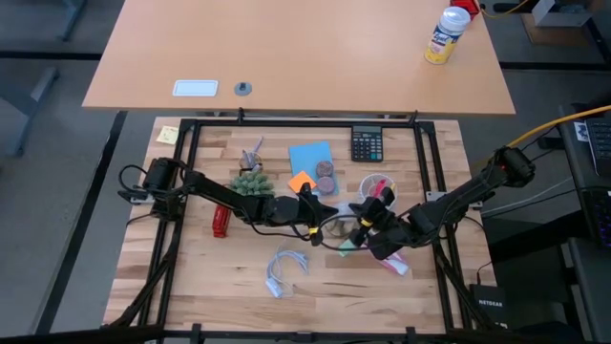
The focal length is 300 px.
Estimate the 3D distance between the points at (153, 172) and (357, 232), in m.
0.516
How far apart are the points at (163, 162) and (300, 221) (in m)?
0.377
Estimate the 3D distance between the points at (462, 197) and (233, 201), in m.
0.540
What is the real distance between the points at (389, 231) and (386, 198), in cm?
13.5
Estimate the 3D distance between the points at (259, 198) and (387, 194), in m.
0.347
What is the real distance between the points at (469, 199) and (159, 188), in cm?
69.6
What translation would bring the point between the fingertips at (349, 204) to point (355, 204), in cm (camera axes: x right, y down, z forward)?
1.3, -0.2, -2.1
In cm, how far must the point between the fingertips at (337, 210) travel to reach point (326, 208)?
4.2
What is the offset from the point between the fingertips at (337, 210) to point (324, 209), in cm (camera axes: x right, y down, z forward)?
-4.1, -0.5, -1.6
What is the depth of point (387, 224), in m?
0.773
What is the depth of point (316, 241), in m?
0.811
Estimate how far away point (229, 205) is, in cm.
76.7
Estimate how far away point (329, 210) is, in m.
0.895
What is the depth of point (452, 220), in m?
0.904
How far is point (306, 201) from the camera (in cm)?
81.1
